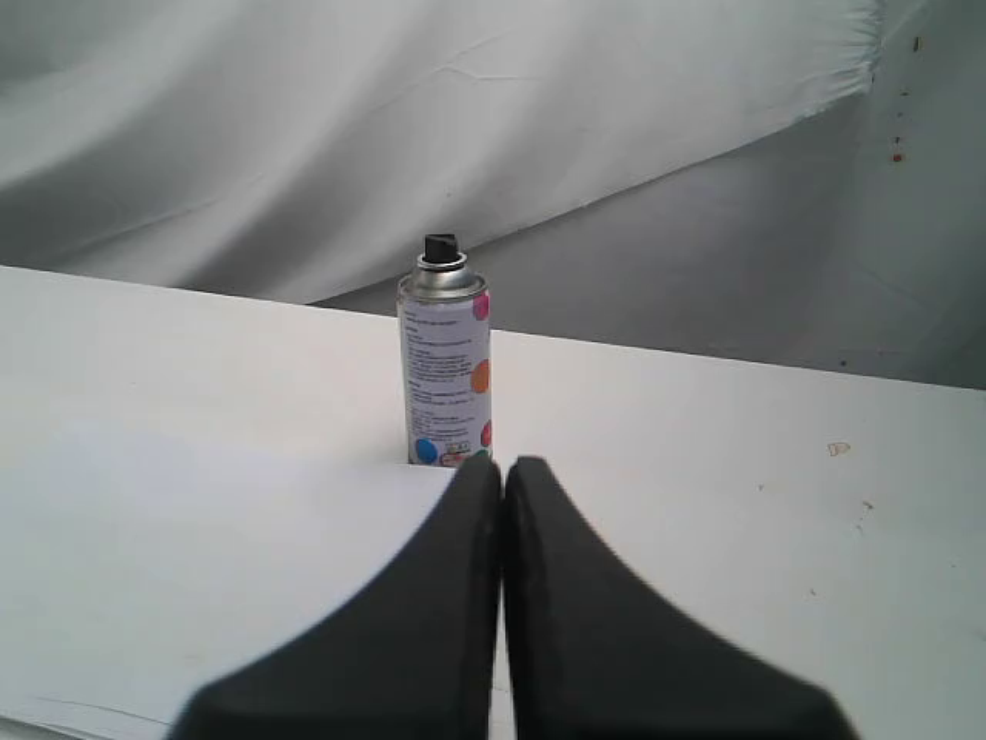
### whats the distance gripper tips -> the spray can
No need to be exact.
My estimate: 14 inches.

